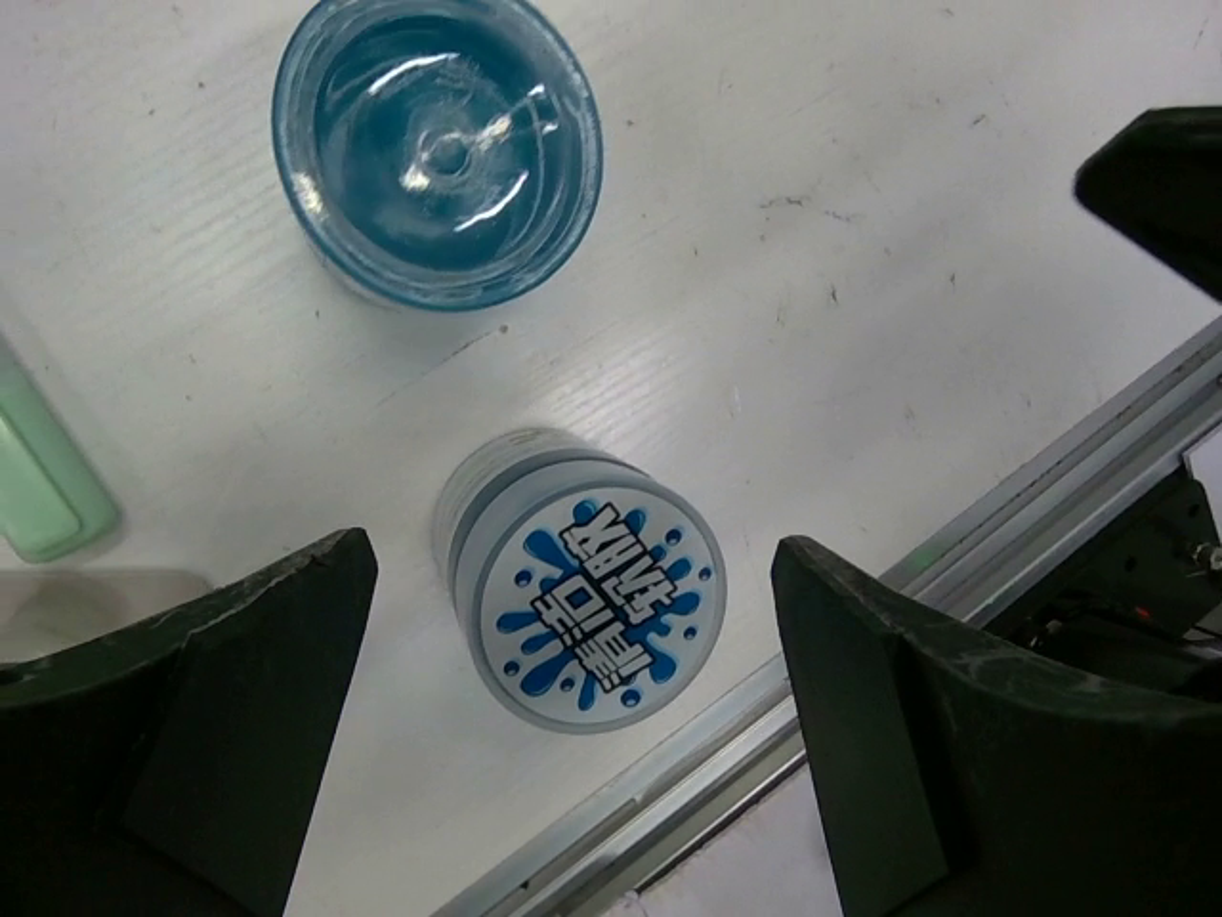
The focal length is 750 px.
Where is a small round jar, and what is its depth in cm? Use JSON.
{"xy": [583, 572], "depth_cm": 17.2}
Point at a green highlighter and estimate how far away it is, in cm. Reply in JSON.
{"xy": [58, 507], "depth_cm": 18.2}
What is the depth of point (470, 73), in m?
0.145
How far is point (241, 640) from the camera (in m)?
0.098
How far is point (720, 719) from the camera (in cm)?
27.8
